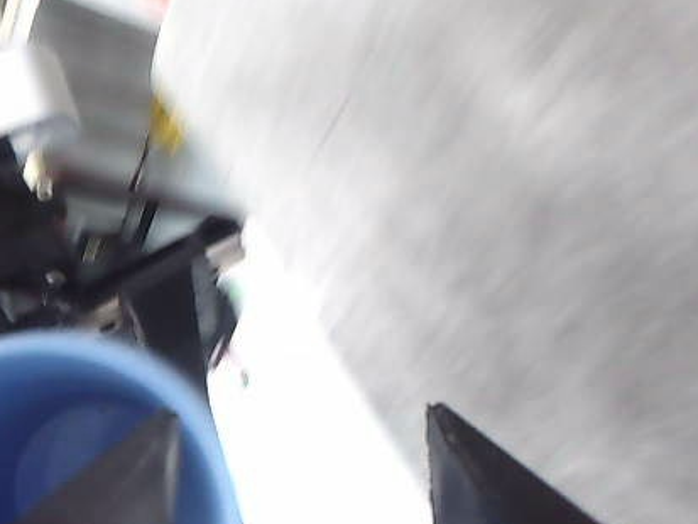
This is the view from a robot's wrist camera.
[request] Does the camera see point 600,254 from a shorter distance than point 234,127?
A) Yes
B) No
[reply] A
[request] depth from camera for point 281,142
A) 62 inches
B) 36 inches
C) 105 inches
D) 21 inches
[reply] D
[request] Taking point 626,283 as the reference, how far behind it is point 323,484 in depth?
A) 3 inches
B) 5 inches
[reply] B
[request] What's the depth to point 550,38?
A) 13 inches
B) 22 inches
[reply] A
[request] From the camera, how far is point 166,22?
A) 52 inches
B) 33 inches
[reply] B
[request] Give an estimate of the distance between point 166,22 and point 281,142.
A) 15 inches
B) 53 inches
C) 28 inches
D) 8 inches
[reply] A
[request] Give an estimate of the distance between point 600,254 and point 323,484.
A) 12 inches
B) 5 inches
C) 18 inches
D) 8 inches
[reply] D
